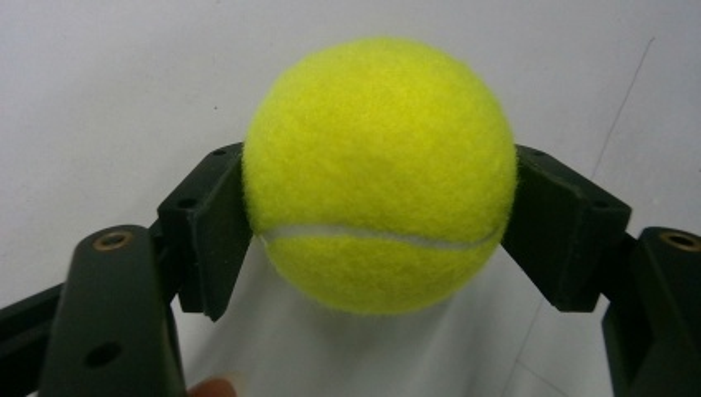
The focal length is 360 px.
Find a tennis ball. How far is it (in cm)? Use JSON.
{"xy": [381, 153], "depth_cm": 7.2}
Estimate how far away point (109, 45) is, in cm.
13.7
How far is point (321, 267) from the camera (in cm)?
7.9
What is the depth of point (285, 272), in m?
0.09
